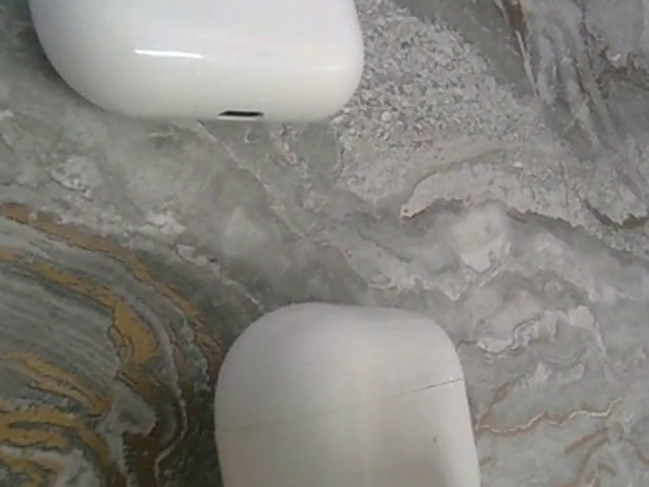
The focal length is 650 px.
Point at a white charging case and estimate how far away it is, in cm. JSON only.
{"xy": [186, 2], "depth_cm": 9.9}
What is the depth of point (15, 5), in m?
0.102
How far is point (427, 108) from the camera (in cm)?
16.3
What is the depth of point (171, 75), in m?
0.100
